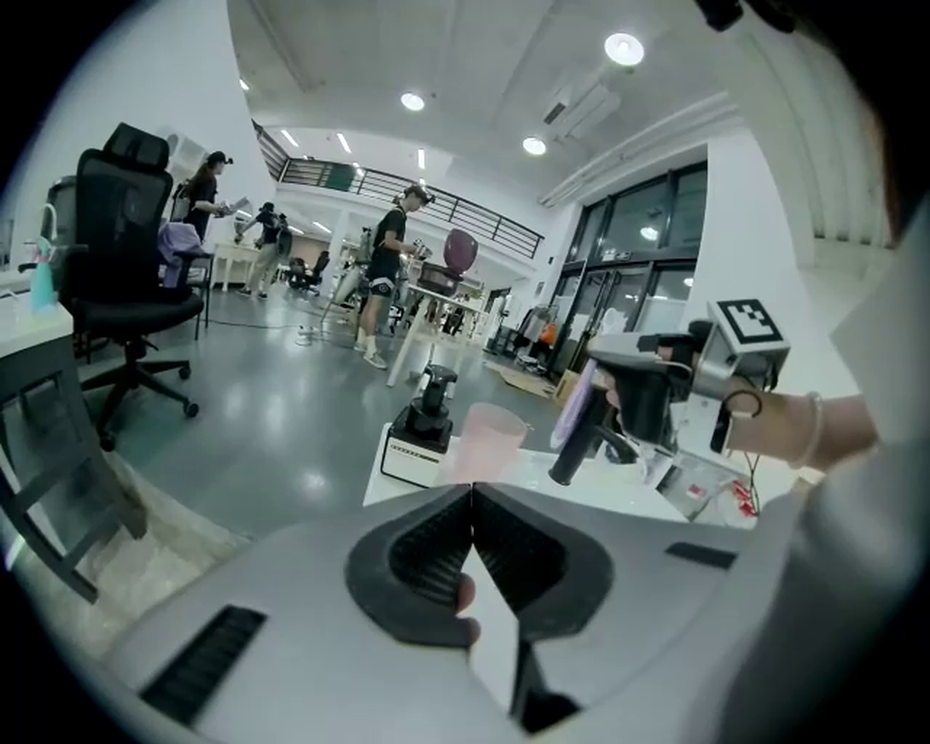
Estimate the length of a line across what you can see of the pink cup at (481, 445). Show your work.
Physical span ≈ 7.3 cm
Endpoints: (460, 439), (516, 456)
Apparent span = √((516 - 460)² + (456 - 439)²) = 59 px
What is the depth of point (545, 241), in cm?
532.7
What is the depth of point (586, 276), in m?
4.00
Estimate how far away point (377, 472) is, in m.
0.24
